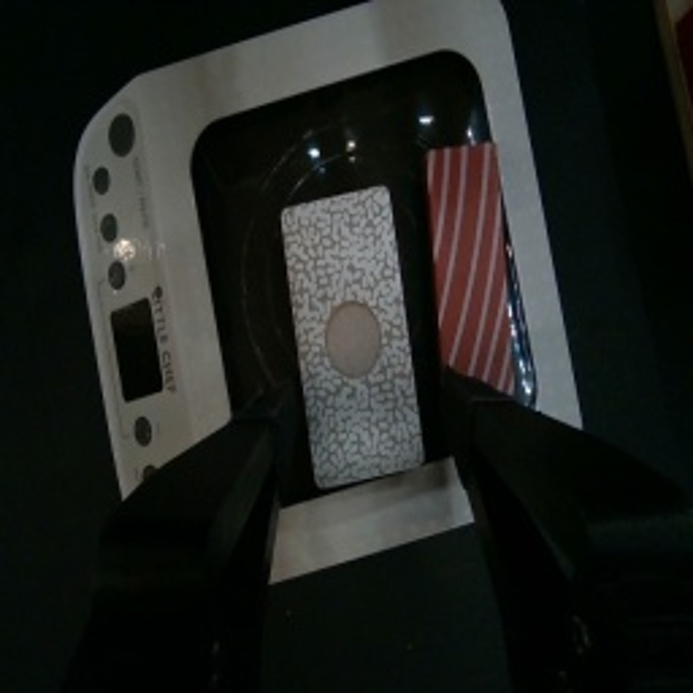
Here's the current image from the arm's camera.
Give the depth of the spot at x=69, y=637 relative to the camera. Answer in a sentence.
I'd say 183 millimeters.
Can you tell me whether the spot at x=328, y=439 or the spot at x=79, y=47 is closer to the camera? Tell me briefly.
The spot at x=328, y=439, by the look of it.
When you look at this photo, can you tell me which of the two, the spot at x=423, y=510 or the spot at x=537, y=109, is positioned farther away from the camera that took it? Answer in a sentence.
The spot at x=537, y=109 is the more distant one.
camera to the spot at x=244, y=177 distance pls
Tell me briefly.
About 174 millimeters from the camera.
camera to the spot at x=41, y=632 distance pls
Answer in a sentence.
Its depth is about 183 millimeters.
